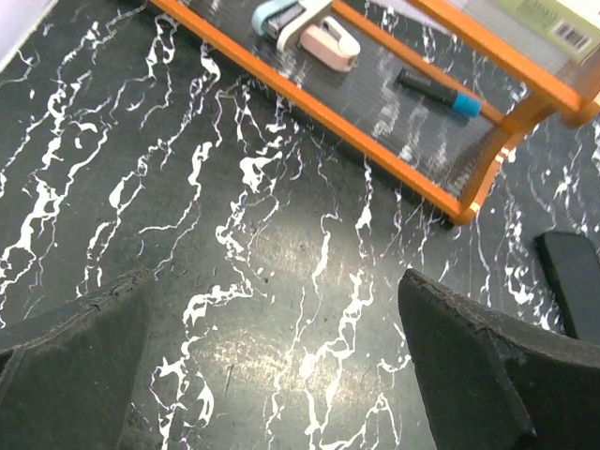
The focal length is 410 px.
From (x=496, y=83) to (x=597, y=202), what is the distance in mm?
210

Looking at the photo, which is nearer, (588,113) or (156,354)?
(156,354)

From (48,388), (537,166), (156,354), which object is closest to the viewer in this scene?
(48,388)

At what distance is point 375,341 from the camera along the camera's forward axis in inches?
14.60

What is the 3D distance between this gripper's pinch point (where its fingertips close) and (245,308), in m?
0.210

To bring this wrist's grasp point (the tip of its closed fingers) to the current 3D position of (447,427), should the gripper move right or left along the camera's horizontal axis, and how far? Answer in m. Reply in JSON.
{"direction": "right", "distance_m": 0.048}

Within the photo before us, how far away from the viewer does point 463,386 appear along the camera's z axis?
0.324 feet

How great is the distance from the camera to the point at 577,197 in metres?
0.537

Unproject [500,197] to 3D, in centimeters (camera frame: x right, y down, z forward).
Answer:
(24.0, -3.3, 49.5)

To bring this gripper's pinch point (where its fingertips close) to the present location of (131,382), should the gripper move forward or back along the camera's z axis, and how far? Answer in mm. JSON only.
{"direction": "back", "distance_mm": 26}

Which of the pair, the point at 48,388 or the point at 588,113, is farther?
the point at 588,113

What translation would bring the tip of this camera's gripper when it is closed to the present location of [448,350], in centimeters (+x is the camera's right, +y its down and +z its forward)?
(4.8, 1.4, -4.2)

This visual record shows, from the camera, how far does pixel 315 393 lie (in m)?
0.337

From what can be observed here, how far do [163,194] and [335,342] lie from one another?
206mm

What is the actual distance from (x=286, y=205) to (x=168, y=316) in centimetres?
15.3

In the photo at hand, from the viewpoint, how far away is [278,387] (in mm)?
330

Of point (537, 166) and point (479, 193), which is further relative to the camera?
point (537, 166)

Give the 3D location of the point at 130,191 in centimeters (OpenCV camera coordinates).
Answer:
(-15.4, -3.0, 36.2)

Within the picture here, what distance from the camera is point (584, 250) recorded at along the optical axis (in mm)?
483

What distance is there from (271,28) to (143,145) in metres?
0.198

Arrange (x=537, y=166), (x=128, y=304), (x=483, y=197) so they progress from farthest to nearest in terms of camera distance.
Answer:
(x=537, y=166) > (x=483, y=197) > (x=128, y=304)

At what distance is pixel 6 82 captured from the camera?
0.370 m

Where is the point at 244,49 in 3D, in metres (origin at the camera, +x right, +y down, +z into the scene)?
(-0.062, -0.194, 0.446)

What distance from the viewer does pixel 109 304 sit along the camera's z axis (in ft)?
0.353

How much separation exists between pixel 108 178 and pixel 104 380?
0.970ft

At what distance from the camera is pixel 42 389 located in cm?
7.8

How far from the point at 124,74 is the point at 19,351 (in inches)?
15.97
